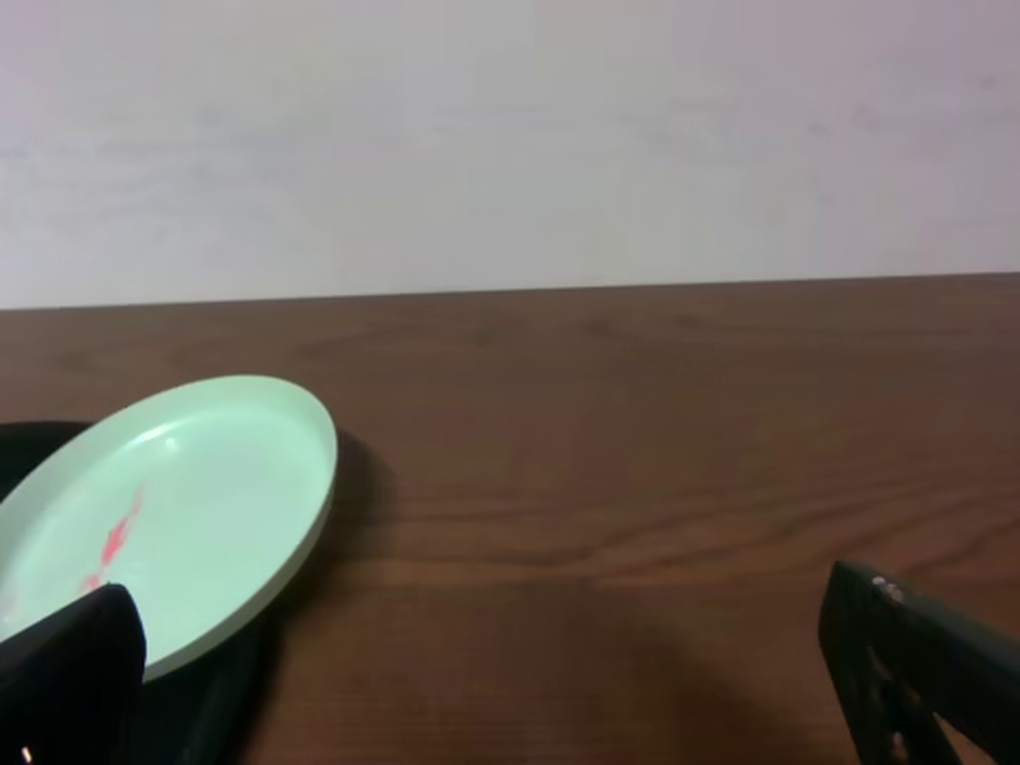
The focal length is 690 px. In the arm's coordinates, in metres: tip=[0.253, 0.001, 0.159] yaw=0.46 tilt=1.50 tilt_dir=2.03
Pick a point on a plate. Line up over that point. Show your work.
Plate: pixel (151, 517)
Going straight down, the gripper lands: below the picture
Gap right in the picture ≈ -0.163 m
Gap up in the picture ≈ 0.200 m
Picture right, in the arm's axes = (cos(yaw), sin(yaw)) = (cos(0.46), sin(0.46)) = (0.896, 0.444)
Picture up, in the arm's axes = (-sin(yaw), cos(yaw)) = (-0.444, 0.896)
Move = gap right * picture right + gap up * picture up = -0.163 * (0.896, 0.444) + 0.200 * (-0.444, 0.896) = (-0.235, 0.107) m
Target = tip + move = (0.253, 0.001) + (-0.235, 0.107) = (0.018, 0.108) m
Length of the move = sqrt((-0.235)^2 + 0.107^2) = 0.258 m
Lined up to begin with (within 0.02 m)? 0.258 >= 0.02, so no
